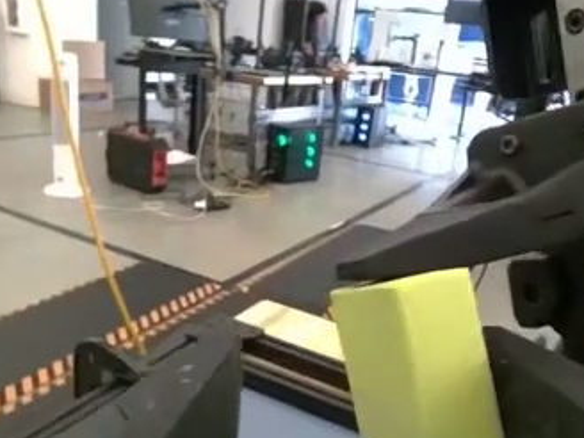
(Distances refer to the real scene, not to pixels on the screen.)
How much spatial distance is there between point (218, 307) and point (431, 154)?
155.67 inches

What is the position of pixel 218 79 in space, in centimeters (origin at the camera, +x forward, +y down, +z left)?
(440.7, -103.7, 55.1)

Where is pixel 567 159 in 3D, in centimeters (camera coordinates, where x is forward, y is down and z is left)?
(14.1, -1.5, -6.7)

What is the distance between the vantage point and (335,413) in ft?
1.642

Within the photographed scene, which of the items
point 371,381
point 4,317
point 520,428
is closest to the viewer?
point 520,428

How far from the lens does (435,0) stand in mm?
5485

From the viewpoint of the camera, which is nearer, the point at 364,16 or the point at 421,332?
the point at 421,332

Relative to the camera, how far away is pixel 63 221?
3357mm

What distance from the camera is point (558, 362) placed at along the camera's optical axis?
8.5cm

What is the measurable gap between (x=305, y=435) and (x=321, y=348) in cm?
13.4

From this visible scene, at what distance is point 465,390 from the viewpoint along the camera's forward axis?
0.314 ft

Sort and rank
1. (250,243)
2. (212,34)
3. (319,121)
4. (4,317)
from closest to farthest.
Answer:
(4,317) → (250,243) → (212,34) → (319,121)

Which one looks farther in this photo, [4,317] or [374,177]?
[374,177]

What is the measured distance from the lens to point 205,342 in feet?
0.323

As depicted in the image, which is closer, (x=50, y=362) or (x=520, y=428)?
(x=520, y=428)

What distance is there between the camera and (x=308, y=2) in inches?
210.59

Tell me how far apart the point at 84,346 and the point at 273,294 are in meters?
2.216

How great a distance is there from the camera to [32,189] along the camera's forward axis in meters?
3.865

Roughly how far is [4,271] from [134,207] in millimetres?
1187

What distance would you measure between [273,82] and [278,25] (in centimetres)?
77.9

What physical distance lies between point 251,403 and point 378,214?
368.2 centimetres

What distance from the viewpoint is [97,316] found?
2337mm

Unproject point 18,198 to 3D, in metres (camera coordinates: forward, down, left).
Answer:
(3.643, -0.124, 1.709)
